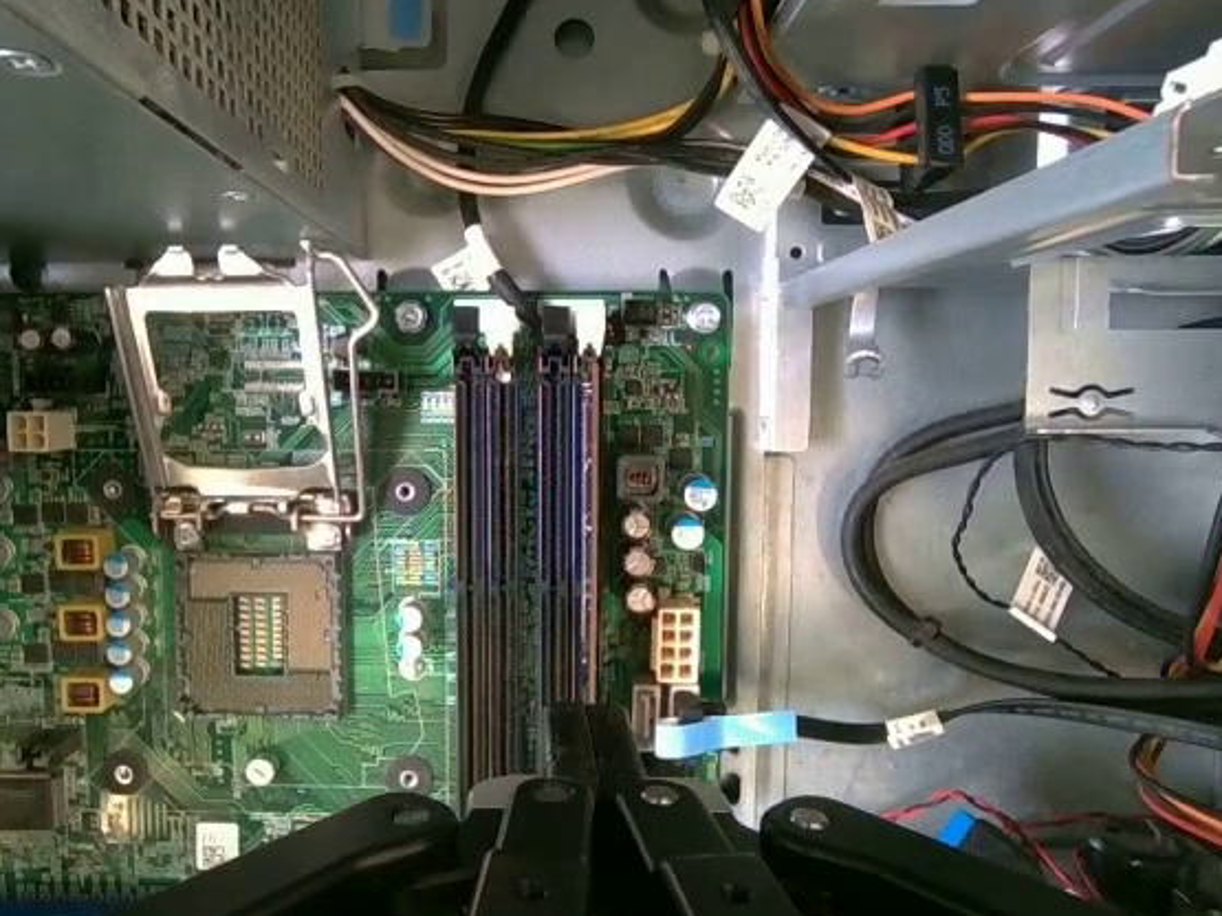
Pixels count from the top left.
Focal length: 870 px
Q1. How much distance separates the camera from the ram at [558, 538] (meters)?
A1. approx. 0.212 m

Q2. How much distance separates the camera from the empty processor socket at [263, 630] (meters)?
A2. approx. 0.221 m

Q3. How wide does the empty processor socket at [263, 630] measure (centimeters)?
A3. approx. 3.9 cm

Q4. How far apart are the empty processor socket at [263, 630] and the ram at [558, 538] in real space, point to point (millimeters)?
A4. approx. 79 mm

